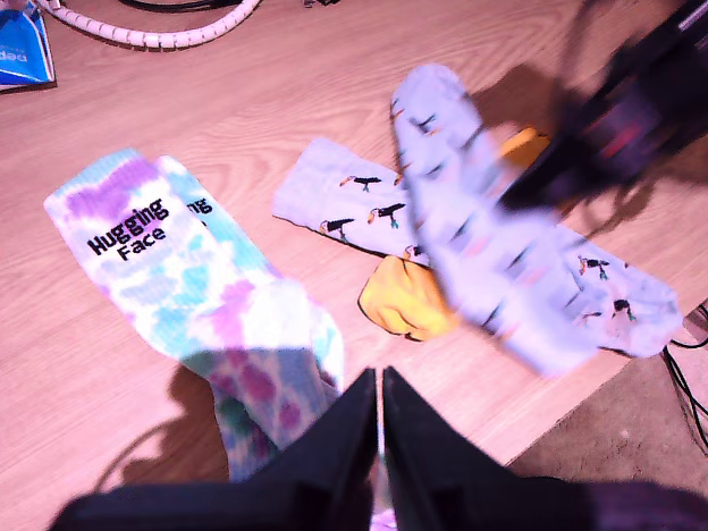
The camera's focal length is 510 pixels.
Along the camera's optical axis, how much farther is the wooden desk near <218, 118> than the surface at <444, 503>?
Along the optical axis, the wooden desk near <218, 118> lies beyond the surface at <444, 503> by 35.1 centimeters.
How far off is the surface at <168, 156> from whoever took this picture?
From the look of it, the surface at <168, 156> is 38.1 centimeters from the camera.
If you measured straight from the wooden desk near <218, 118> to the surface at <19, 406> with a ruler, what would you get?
The wooden desk near <218, 118> and the surface at <19, 406> sit about 24.6 centimeters from each other.
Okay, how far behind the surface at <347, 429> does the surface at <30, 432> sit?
Measured from the camera, the surface at <30, 432> sits behind the surface at <347, 429> by 20.5 centimeters.
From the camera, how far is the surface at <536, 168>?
The surface at <536, 168> appears at a camera distance of 30.0 centimeters.
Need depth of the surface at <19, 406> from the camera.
The surface at <19, 406> appears at a camera distance of 30.7 centimeters.
